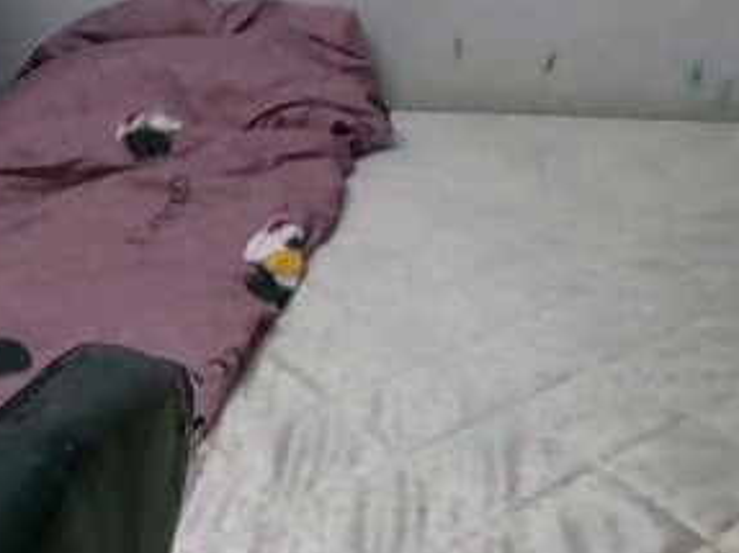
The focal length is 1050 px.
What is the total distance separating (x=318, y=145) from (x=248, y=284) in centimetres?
26.5

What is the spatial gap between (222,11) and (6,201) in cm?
38.7

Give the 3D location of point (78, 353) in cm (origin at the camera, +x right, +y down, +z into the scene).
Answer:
(-2.5, 0.7, 9.4)

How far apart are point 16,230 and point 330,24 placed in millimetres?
465

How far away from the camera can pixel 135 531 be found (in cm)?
8.9

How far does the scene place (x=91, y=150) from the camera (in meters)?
1.106

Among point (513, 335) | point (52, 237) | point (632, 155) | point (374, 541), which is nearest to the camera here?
point (374, 541)

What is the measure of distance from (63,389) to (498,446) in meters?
0.658

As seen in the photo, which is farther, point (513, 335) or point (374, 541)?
point (513, 335)

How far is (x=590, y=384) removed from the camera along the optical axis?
0.782 m

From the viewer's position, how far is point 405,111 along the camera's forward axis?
133.0 cm

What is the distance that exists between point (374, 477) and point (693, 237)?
0.449 meters

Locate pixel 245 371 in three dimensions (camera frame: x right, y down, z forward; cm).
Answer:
(-9.4, 7.5, 82.7)

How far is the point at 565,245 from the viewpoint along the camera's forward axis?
3.236ft

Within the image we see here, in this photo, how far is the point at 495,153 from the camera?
3.926 feet

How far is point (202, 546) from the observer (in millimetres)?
656

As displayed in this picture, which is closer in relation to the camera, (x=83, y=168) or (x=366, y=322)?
(x=366, y=322)

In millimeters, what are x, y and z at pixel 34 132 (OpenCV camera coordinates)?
(-346, -149, 1137)

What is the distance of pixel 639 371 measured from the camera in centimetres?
79.2

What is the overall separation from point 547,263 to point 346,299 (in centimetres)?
18.9

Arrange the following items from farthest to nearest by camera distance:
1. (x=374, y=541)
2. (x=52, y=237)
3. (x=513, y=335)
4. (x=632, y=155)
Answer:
1. (x=632, y=155)
2. (x=52, y=237)
3. (x=513, y=335)
4. (x=374, y=541)

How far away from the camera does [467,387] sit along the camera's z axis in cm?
79.0

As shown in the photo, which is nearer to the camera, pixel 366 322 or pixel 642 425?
pixel 642 425
